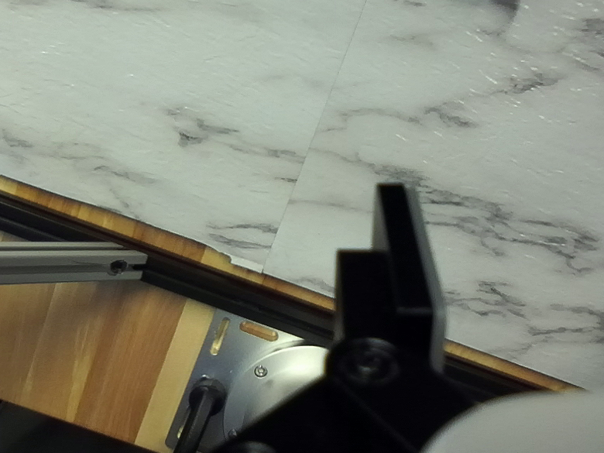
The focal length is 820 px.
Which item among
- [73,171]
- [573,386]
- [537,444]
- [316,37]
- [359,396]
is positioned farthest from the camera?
[573,386]

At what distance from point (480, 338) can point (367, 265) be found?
0.469m

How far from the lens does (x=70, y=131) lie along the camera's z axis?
0.542 meters

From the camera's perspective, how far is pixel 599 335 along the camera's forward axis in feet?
1.894

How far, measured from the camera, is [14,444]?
1.078 meters

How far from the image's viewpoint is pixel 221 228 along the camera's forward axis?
56.1 centimetres

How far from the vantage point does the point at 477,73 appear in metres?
0.522

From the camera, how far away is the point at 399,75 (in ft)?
1.718

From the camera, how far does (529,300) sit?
571 millimetres

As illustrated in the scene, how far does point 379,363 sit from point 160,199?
46.4 centimetres

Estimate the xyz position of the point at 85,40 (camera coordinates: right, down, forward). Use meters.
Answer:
(-0.140, -0.120, 0.523)

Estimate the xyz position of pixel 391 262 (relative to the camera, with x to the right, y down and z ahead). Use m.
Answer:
(0.013, 0.005, 0.121)

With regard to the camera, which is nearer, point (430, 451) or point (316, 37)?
point (430, 451)

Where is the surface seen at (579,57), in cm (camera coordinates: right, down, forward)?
(17.7, -10.8, 51.7)

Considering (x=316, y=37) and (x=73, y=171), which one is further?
(x=73, y=171)

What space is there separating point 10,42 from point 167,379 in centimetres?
26.3

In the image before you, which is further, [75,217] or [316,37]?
[75,217]

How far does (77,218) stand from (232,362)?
0.498 feet

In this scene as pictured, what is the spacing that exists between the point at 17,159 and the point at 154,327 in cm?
15.2

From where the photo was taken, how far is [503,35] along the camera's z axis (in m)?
0.514

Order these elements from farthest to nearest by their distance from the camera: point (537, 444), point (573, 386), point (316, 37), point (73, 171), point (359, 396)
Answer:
point (573, 386) > point (73, 171) > point (316, 37) > point (359, 396) > point (537, 444)

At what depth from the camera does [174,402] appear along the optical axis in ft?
2.009

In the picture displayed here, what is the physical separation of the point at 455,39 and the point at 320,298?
199 mm
